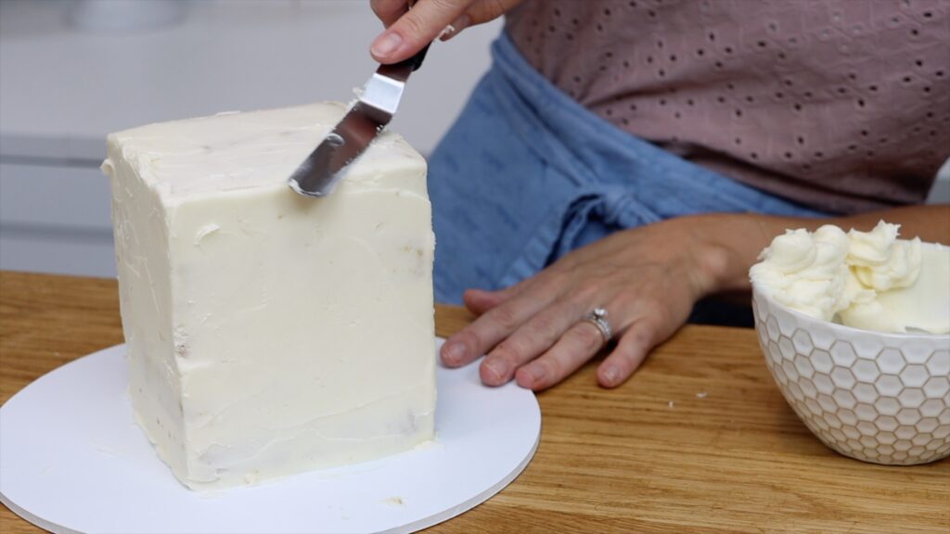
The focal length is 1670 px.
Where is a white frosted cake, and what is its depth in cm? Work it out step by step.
Location: (271, 298)
Edges: (211, 118), (327, 465)
Span in pixels = sqrt((327 - 211)^2 + (465 - 118)^2) = 366 px
Actual span: about 17.4 cm
Depth = focal length * actual span / span in pixels = 1670 * 17.4 / 366 = 79.4 cm
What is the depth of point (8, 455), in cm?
81.1
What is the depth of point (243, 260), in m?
0.767
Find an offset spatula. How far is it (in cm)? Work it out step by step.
Location: (354, 129)
Edges: (301, 194), (427, 45)
Span in pixels = sqrt((427 - 301)^2 + (194 - 45)^2) = 195 px
Actual span: about 9.4 cm
Depth = focal length * actual span / span in pixels = 1670 * 9.4 / 195 = 80.5 cm
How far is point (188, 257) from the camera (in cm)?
75.5
